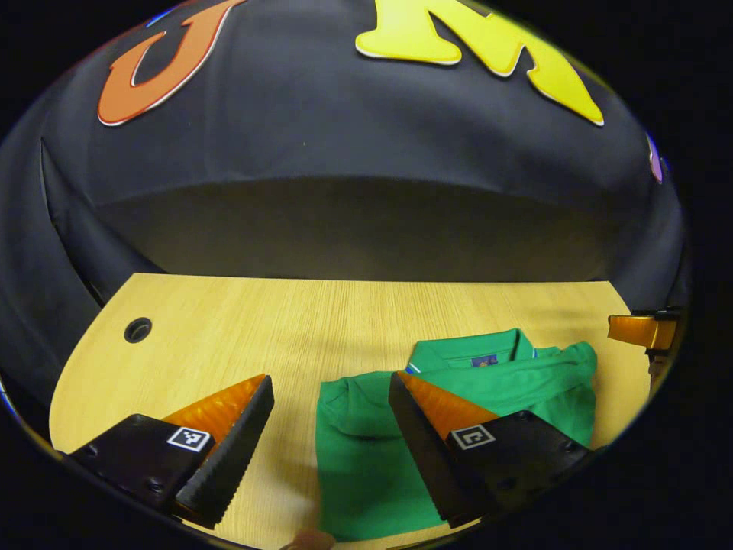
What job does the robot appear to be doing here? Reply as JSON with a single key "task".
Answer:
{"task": "handling or folding a garment on a table"}
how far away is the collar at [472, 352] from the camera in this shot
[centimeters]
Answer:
Roughly 28.5 centimetres
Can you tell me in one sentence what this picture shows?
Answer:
Two black and orange gripper jaws reach over a light wooden table where a green collared shirt lies, with dark fabric and large colourful letters behind.
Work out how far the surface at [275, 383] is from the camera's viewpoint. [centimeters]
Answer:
Roughly 26.7 centimetres
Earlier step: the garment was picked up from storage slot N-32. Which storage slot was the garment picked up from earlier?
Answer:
Slot N-32
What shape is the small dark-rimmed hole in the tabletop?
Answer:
It is round.
